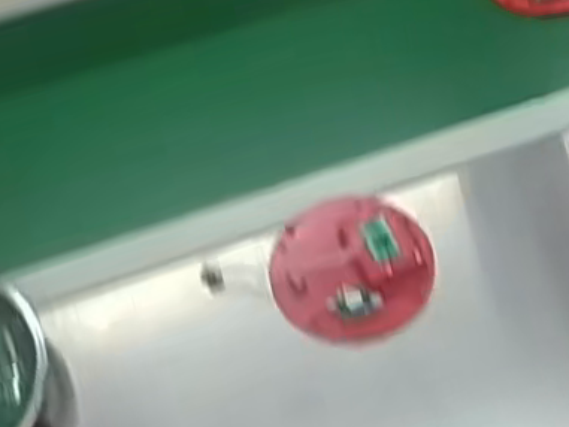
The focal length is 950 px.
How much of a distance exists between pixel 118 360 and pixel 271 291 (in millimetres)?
120

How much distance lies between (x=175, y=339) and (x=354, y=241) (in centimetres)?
15.1

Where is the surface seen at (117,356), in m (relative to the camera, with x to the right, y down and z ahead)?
(-0.121, 0.103, 0.699)

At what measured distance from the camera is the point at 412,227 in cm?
72.6

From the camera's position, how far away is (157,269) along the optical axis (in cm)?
76.1

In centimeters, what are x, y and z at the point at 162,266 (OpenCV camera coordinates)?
(-9.7, 4.2, 76.5)

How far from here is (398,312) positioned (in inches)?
26.98

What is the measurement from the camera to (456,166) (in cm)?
78.5

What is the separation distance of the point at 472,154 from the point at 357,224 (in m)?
0.131

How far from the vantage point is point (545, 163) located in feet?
2.553

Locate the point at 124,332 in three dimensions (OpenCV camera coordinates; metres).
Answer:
(-0.118, 0.088, 0.711)

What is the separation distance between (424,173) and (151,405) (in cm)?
29.4

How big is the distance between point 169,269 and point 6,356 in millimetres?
137

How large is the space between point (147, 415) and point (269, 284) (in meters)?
0.129

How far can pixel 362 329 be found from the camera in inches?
26.77

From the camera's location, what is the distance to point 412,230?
2.372ft

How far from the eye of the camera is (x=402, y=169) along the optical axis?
79.8 centimetres

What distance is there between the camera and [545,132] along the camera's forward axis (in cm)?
77.7
